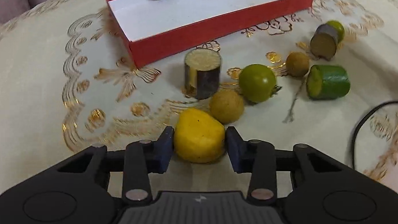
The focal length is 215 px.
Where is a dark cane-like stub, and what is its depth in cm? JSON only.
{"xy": [202, 76], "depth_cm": 18.6}
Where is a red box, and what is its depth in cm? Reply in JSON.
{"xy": [219, 25], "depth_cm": 25.1}
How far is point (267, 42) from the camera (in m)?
0.263
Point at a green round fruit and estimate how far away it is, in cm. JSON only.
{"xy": [258, 83], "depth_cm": 18.0}
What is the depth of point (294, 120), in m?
0.179
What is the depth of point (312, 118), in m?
0.178
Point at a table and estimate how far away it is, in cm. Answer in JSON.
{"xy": [30, 73], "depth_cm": 24.0}
